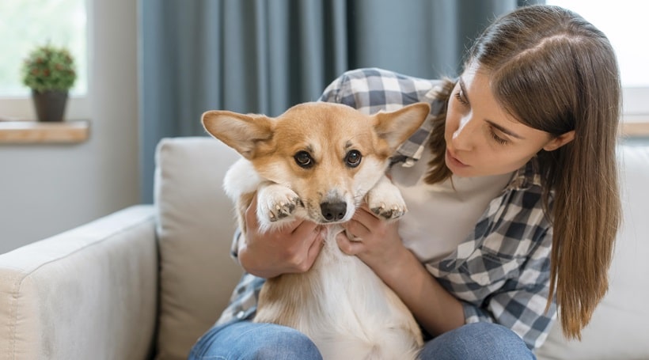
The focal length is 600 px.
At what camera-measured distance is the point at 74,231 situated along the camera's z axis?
1.62 m

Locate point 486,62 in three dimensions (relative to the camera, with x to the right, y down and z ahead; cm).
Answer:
(34, -25, 126)

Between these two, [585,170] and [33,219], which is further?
[33,219]

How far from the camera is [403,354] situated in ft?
4.48

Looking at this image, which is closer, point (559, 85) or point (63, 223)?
point (559, 85)

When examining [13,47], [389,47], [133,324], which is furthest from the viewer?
[13,47]

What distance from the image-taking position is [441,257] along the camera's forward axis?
154 centimetres

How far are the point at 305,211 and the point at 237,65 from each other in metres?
1.17

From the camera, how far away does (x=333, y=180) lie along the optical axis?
4.10 ft

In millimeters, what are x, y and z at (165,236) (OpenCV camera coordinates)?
(-501, 180, 1879)

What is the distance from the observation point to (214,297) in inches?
73.0

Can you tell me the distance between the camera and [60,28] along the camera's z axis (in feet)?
8.93

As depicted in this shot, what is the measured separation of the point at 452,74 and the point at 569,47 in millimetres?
1028

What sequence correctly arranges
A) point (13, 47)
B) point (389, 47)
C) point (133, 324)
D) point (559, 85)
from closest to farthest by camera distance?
point (559, 85) < point (133, 324) < point (389, 47) < point (13, 47)

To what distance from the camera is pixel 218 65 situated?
228cm

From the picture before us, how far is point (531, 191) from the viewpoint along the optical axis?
1.49 metres

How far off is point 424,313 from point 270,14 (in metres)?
1.28

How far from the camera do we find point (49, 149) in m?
2.53

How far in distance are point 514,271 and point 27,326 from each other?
1122 mm

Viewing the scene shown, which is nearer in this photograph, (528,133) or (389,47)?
(528,133)

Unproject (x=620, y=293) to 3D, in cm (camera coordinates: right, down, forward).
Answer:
(85, 33, 171)

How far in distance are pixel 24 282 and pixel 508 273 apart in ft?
3.65

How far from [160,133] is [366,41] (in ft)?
2.87
